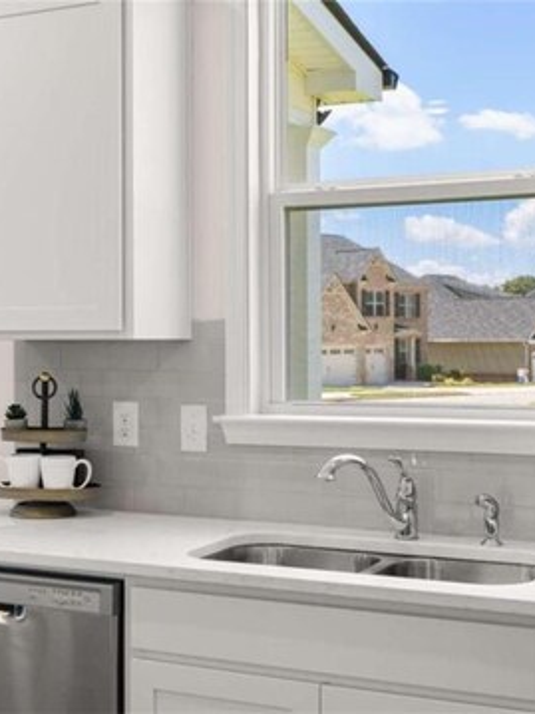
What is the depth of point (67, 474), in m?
3.078
